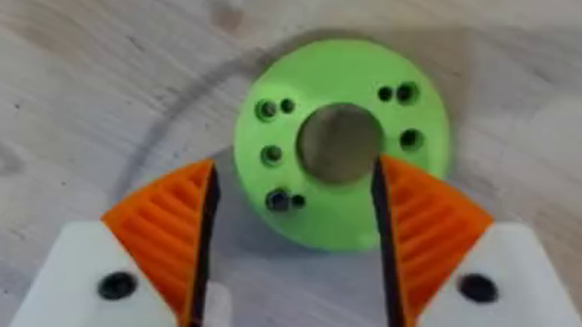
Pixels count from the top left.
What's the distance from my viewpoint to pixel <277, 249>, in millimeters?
Approximately 248 mm
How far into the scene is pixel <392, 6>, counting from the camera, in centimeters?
Approximately 23.0 cm
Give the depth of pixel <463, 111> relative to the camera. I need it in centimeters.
Approximately 23.6 cm
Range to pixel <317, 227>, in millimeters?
Approximately 227 mm
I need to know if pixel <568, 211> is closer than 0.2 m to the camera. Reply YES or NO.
NO
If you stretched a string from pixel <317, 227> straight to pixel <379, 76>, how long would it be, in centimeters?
Approximately 6.8 cm
